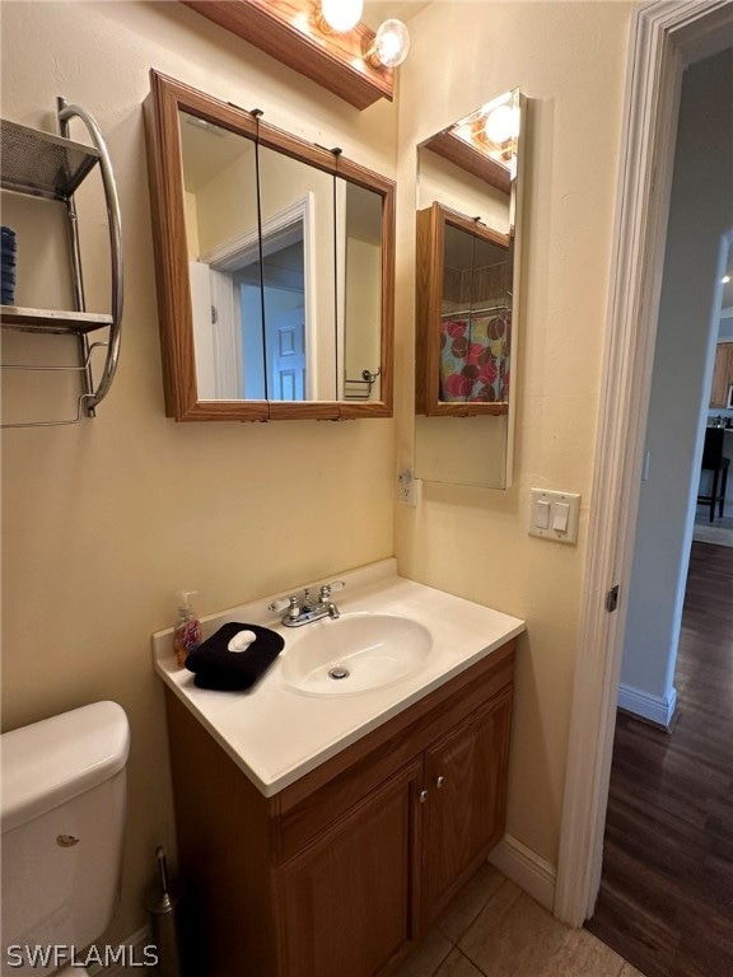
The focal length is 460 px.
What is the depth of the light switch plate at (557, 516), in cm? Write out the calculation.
Opposite edges: (554, 491), (554, 541)
True size: about 13.1 cm
Size in pixels = 541 - 491 = 50 px
Depth = focal length * true size / size in pixels = 460 * 13.1 / 50 = 120.5 cm
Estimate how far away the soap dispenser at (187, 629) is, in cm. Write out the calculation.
Opposite edges: (182, 591), (182, 667)
True size: about 17.9 cm
Size in pixels = 667 - 591 = 76 px
Depth = focal length * true size / size in pixels = 460 * 17.9 / 76 = 108.3 cm
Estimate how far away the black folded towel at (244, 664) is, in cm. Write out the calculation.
Opposite edges: (186, 657), (278, 656)
True size: about 19.8 cm
Size in pixels = sqrt((278 - 186)^2 + (657 - 656)^2) = 92 px
Depth = focal length * true size / size in pixels = 460 * 19.8 / 92 = 99.0 cm
